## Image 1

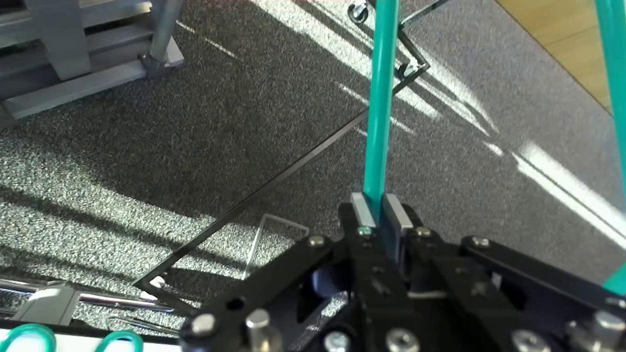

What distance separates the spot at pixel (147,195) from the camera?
Looks like 1.070 m.

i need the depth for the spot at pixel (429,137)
1.759 m, roughly.

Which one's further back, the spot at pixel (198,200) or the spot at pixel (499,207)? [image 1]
It would be the spot at pixel (499,207).

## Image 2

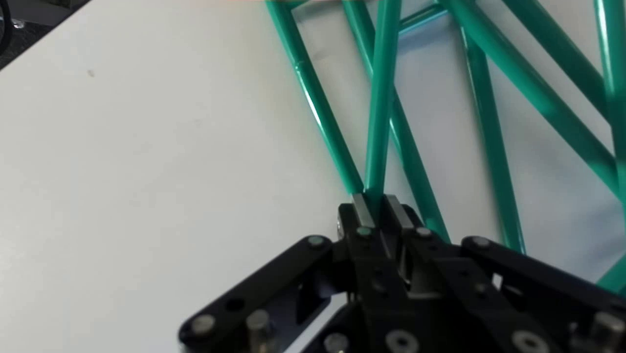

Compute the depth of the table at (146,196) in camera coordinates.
About 0.179 m.

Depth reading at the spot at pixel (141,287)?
About 0.198 m from the camera.

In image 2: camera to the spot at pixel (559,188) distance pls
Approximately 0.174 m.

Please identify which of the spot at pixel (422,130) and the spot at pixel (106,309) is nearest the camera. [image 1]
It's the spot at pixel (106,309).

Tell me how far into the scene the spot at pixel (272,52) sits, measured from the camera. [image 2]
Around 0.155 m.

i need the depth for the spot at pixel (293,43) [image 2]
Somewhere near 0.146 m.

